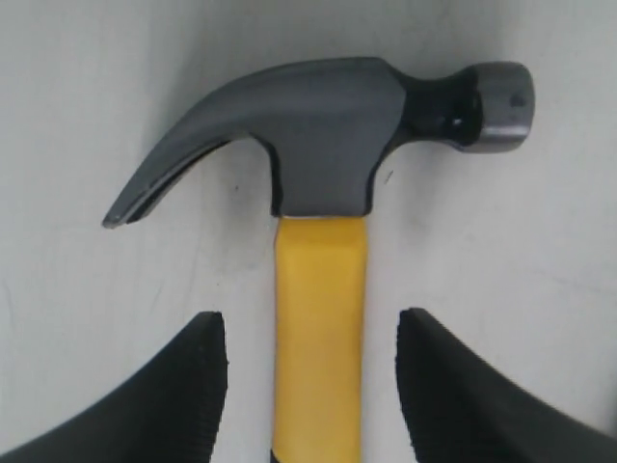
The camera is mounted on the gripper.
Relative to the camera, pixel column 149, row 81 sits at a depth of 13 cm.
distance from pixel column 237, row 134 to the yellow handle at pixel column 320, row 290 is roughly 4 cm
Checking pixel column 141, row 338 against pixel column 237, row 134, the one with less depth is pixel column 237, row 134.
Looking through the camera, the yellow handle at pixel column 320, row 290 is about 12 cm away.
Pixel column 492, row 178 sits 14 cm from the camera.
